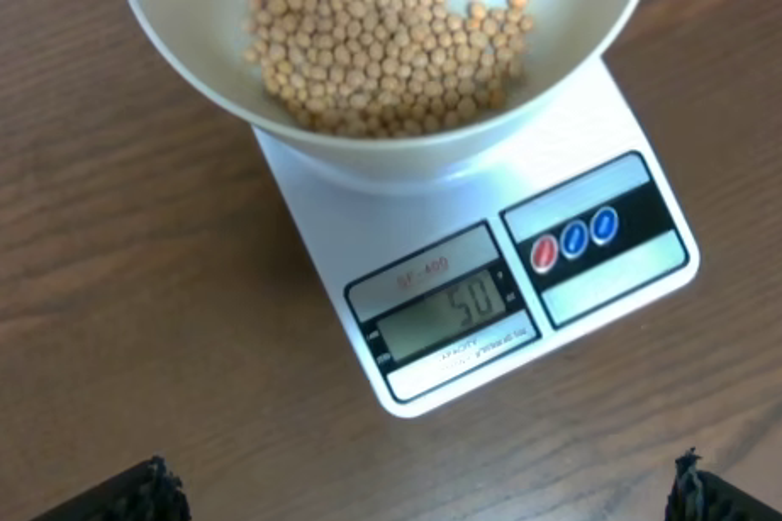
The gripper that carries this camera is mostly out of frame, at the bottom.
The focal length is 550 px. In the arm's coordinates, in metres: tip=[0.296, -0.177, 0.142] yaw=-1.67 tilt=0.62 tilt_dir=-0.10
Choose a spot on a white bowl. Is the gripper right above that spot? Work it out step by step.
White bowl: pixel (192, 28)
Where the gripper would land: (425, 439)
Offset right in the image ≈ -0.083 m
Offset up in the image ≈ 0.144 m
Image right, in the arm's axes = (cos(yaw), sin(yaw)) = (cos(-1.67), sin(-1.67)) = (-0.099, -0.995)
Image up, in the arm's axes = (-sin(yaw), cos(yaw)) = (0.995, -0.099)
Move = offset right × image right + offset up × image up = -0.083 × (-0.099, -0.995) + 0.144 × (0.995, -0.099) = (0.151, 0.068) m
New position = tip + move = (0.296, -0.177) + (0.151, 0.068) = (0.447, -0.109) m
Length of the move = √(0.151² + 0.068²) = 0.166 m
Lined up (within 0.02 m)? 0.166 ≥ 0.02, so no
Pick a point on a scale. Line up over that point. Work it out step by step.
Scale: pixel (489, 262)
Where the gripper would land: (425, 439)
Offset right in the image ≈ 0.026 m
Offset up in the image ≈ 0.074 m
Image right, in the arm's axes = (cos(yaw), sin(yaw)) = (cos(-1.67), sin(-1.67)) = (-0.099, -0.995)
Image up, in the arm's axes = (-sin(yaw), cos(yaw)) = (0.995, -0.099)
Move = offset right × image right + offset up × image up = 0.026 × (-0.099, -0.995) + 0.074 × (0.995, -0.099) = (0.071, -0.033) m
New position = tip + move = (0.296, -0.177) + (0.071, -0.033) = (0.367, -0.210) m
Length of the move = √(0.071² + (-0.033)²) = 0.078 m
Already lined up (within 0.02 m)? 0.078 ≥ 0.02, so no
